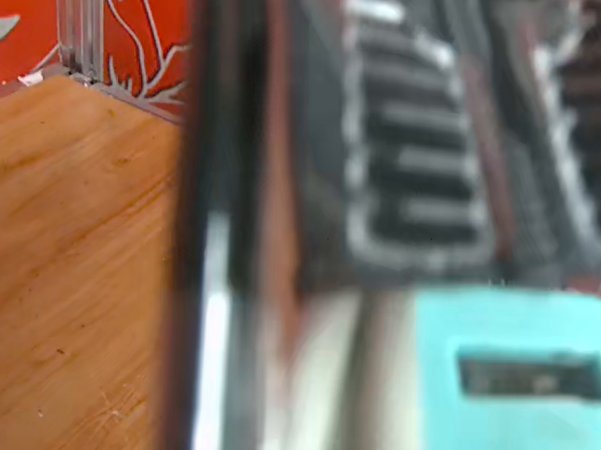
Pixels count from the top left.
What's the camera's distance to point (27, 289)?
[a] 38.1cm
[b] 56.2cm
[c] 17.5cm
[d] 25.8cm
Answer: [b]
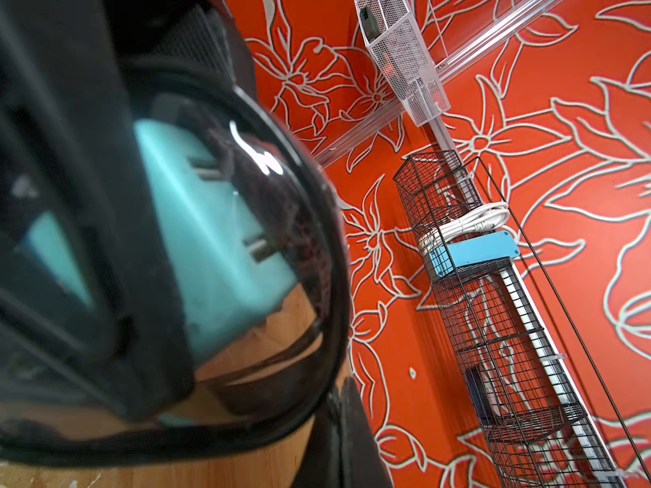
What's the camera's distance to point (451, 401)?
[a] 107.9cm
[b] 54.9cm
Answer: [b]
